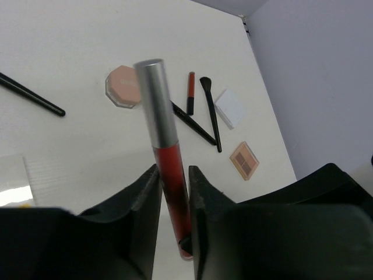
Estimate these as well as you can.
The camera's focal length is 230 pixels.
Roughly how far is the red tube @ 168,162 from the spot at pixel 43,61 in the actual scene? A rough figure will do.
The direct distance between the red tube @ 168,162 and the spot at pixel 43,61 works out to 319 millimetres.
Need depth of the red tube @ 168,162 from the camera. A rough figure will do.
The red tube @ 168,162 lies at roughly 109 millimetres from the camera.
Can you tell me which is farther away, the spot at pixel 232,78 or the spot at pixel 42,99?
Out of the spot at pixel 232,78 and the spot at pixel 42,99, the one further from the camera is the spot at pixel 232,78.
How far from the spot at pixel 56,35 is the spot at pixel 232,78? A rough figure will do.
As the crow flies, the spot at pixel 232,78 to the spot at pixel 56,35 is 406 millimetres.
